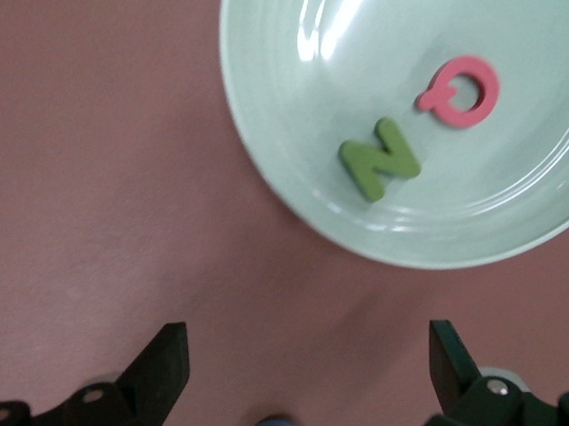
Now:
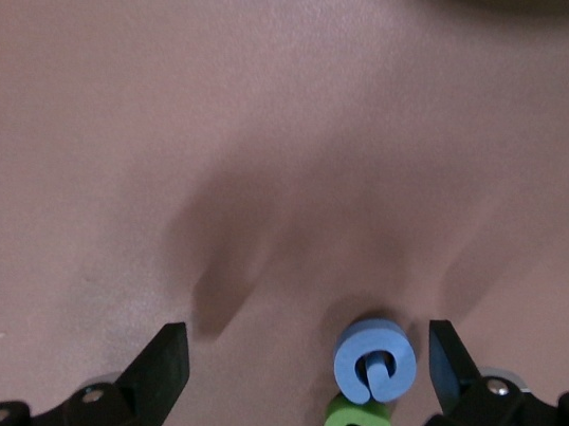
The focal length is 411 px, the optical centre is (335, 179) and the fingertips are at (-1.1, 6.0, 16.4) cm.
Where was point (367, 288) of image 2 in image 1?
[272, 400]
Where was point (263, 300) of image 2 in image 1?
[211, 388]
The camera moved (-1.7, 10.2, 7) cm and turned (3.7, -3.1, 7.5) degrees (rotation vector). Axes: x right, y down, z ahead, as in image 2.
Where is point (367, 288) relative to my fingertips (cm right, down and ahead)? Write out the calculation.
Match in image 1: (272, 400)
Lens distortion: small
With the camera's turn undone = (272, 400) rotated by (-3.7, 3.1, -7.5) degrees = (325, 439)
Parallax in y = 439 − 288 = 151 px
Pixels from centre = 439 − 179 = 260 px
Depth = (focal length × move down − pixels from centre × move ahead) / parallax = (411 × 10.2 − 260 × 7) / 151 = (4192.2 − 1820) / 151 = 2372.2 / 151 = 15.7 cm
Right of the camera = (x − centre x) × depth / focal length = (367 − 335) × 15.7 / 411 = 1.2 cm
Down from the camera = (y − centre y) × depth / focal length = (288 − 179) × 15.7 / 411 = 4.2 cm
From the fingertips = (right, down, depth) − fingertips = (1.2, 4.2, 15.7) − (-1.1, 6.0, 16.4) = (2.3, -1.8, -0.7) cm
Between the fingers? no
